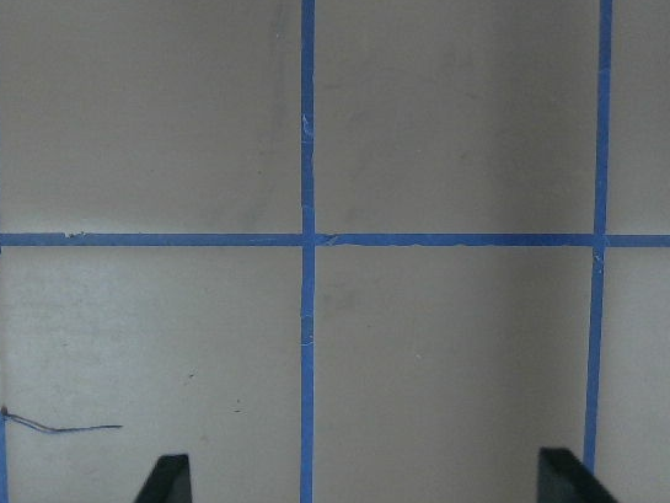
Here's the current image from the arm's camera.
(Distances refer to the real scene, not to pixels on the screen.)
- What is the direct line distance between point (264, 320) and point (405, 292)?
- Approximately 5 in
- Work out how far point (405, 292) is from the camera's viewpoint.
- Approximately 18 in
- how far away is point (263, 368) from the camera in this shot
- Approximately 18 in
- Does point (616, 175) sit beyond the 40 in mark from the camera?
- No
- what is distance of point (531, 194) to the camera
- Approximately 18 in
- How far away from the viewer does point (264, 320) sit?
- Approximately 18 in
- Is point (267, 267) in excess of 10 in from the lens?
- Yes
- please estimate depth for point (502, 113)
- Approximately 18 in
